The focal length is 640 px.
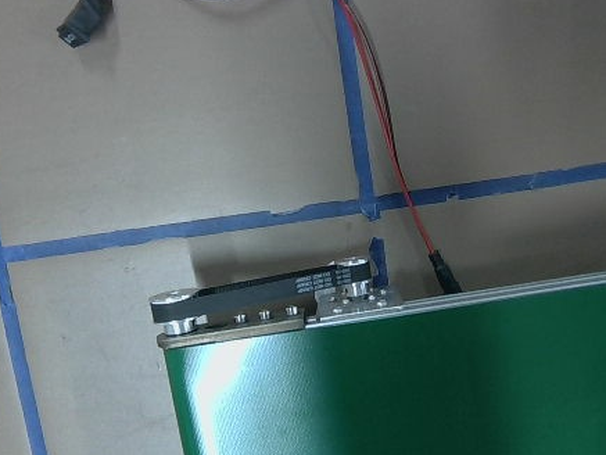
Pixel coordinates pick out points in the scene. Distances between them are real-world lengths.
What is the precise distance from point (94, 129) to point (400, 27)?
0.645 ft

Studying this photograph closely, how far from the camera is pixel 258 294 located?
1.157 ft

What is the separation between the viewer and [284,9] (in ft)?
1.30

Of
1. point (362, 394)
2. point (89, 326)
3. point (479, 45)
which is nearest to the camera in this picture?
point (362, 394)

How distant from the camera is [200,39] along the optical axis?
0.40m

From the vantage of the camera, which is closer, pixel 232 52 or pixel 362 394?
pixel 362 394

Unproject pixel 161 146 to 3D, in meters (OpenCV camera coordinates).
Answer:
(-0.087, -0.050, 0.406)

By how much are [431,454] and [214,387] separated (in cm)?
12.4

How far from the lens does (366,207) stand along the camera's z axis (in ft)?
1.33

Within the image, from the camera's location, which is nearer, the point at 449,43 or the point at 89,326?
the point at 449,43

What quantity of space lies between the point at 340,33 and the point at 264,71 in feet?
0.17

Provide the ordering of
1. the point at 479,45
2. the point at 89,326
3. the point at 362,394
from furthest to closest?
the point at 89,326, the point at 479,45, the point at 362,394

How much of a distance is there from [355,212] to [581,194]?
0.470 ft

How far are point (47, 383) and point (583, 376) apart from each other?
1.082ft

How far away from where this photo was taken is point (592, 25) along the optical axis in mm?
389

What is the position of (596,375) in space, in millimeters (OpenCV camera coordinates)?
(158, 80, 335)

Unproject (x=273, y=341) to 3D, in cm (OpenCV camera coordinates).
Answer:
(-1.5, 6.1, 34.1)

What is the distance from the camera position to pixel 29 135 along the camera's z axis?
408 mm

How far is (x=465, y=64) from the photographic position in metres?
0.39

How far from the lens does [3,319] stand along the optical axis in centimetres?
42.1

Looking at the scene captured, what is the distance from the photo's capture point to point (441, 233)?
0.41 m

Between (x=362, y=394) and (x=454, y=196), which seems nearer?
(x=362, y=394)

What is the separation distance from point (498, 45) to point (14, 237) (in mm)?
323
